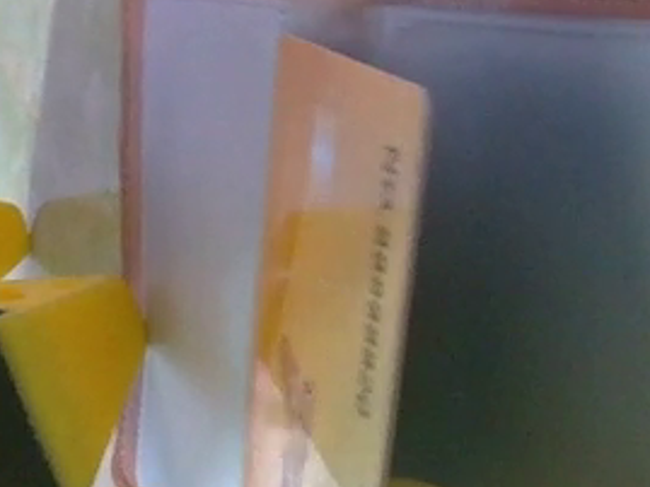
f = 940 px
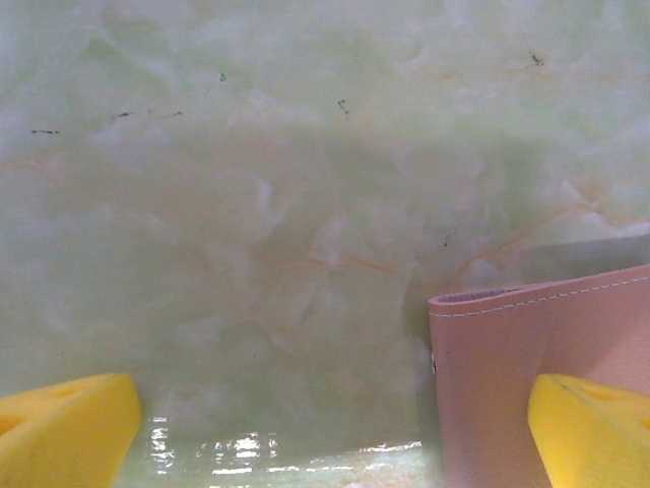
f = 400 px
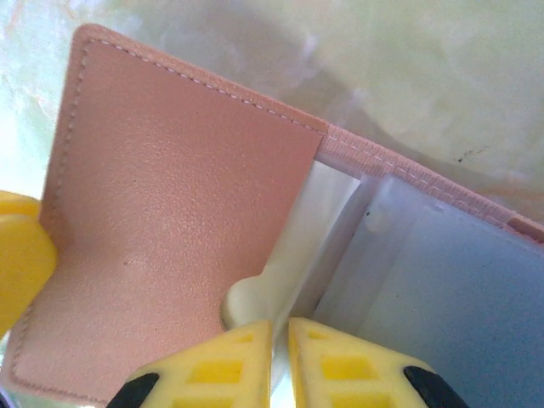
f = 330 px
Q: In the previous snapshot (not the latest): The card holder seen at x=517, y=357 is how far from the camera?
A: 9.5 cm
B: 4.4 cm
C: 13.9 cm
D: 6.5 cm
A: A
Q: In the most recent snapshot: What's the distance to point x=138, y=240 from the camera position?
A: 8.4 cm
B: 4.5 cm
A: A
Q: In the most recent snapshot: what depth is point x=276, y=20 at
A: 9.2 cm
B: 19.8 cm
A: A
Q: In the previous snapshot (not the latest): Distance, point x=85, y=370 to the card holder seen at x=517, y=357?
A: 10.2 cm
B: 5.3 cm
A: A
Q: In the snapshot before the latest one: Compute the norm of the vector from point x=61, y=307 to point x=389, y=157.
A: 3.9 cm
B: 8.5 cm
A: B
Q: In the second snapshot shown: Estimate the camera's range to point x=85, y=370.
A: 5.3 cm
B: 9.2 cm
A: B
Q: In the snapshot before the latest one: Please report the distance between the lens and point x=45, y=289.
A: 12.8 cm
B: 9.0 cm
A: B
